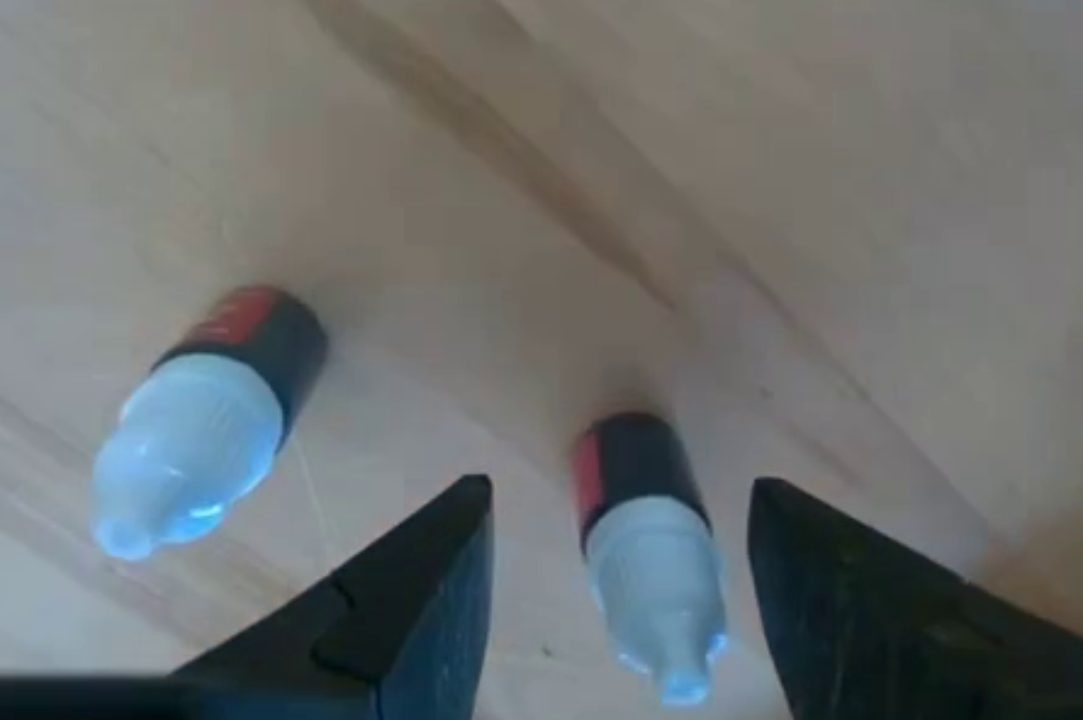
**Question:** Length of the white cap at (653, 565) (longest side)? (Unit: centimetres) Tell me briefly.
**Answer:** The actual length of the white cap at (653, 565) is close to 2.3 cm.

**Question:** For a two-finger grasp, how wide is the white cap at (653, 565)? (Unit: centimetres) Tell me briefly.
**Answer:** The real-world width of the white cap at (653, 565) is close to 1.4 cm.

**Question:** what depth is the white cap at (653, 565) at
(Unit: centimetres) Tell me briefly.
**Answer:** The depth of the white cap at (653, 565) is 9.2 cm.

